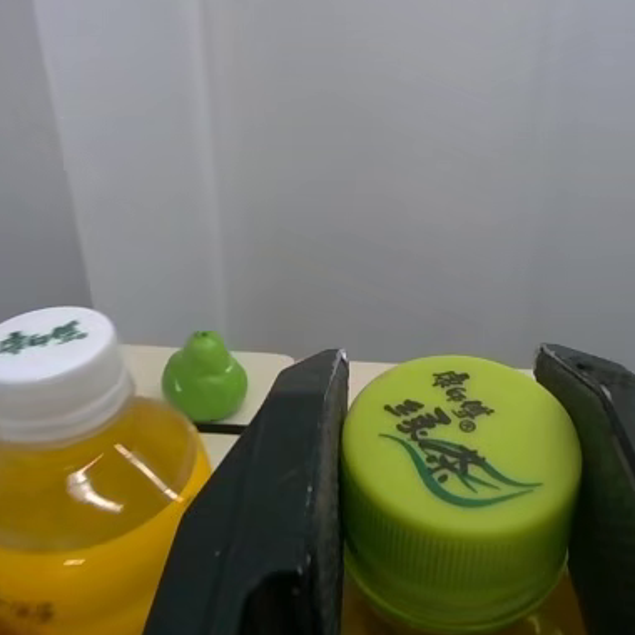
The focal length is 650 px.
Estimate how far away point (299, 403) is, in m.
0.079
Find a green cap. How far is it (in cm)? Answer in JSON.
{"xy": [460, 455], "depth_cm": 7.8}
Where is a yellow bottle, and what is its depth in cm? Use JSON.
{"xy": [92, 470], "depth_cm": 14.3}
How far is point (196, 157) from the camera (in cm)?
96.3
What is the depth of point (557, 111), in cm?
93.4
